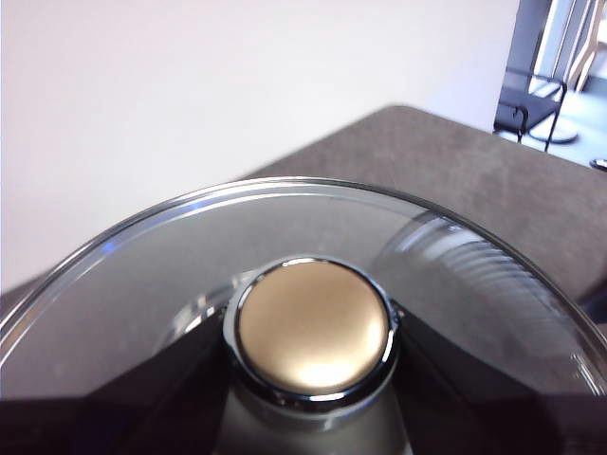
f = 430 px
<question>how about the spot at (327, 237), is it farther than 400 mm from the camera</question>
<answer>No.</answer>
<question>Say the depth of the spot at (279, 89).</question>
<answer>897 mm.</answer>
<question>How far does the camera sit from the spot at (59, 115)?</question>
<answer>645 mm.</answer>
